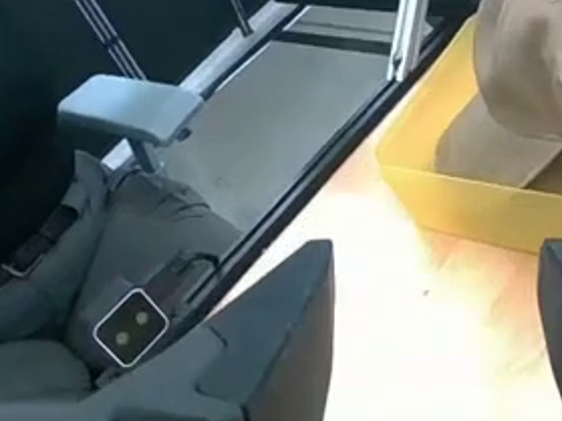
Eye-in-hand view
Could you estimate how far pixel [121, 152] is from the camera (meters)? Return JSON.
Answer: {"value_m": 0.951}
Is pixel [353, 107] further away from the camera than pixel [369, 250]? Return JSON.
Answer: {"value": true}
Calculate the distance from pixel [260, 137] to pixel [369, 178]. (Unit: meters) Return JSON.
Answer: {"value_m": 1.728}
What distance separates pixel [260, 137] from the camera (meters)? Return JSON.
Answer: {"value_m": 2.235}
